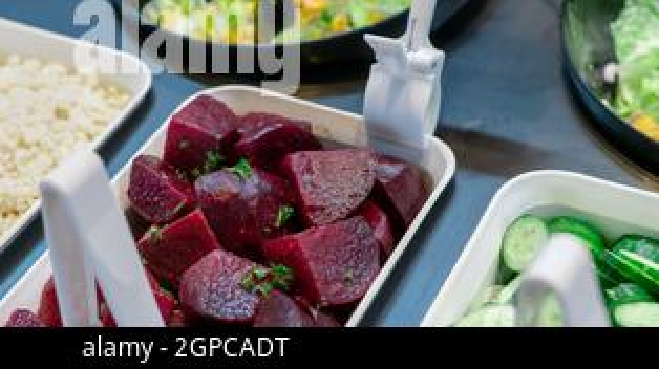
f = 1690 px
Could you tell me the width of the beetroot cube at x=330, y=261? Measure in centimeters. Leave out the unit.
4.0
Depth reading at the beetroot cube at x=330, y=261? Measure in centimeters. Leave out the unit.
82.0
